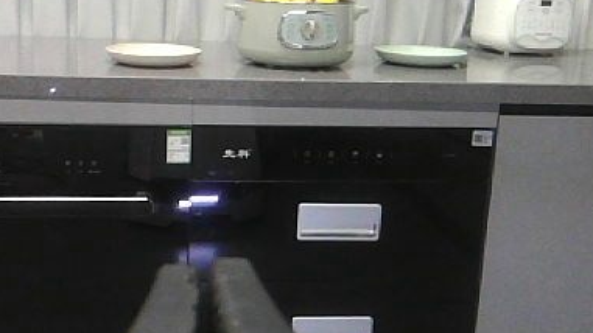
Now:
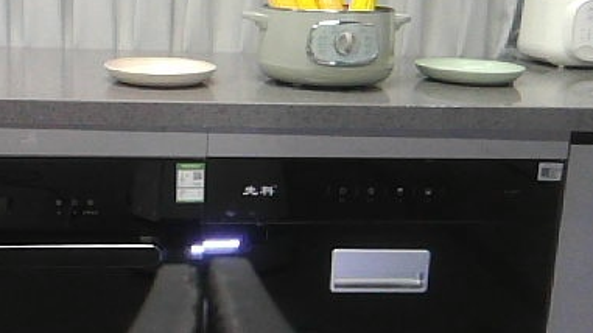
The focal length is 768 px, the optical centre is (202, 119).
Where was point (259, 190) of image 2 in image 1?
[236, 153]
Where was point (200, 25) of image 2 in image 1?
[189, 15]
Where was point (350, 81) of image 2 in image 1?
[315, 62]
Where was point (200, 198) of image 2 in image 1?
[186, 160]
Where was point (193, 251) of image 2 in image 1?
[181, 205]
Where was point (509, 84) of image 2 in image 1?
[452, 66]
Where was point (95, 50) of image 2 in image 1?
[96, 38]
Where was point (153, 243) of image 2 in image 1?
[147, 197]
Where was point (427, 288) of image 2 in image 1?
[379, 237]
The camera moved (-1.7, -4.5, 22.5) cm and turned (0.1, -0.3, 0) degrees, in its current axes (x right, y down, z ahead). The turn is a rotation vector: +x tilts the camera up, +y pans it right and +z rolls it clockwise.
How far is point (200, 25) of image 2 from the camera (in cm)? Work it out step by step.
In image 1: (189, 15)
Lens distortion: small
With the camera's turn undone = (189, 15) rotated by (-0.1, 0.3, 0) degrees = (193, 16)
Parallax in y = 16 - 25 = -9 px, too small to triangulate
Estimated depth ≈ 176.7 cm
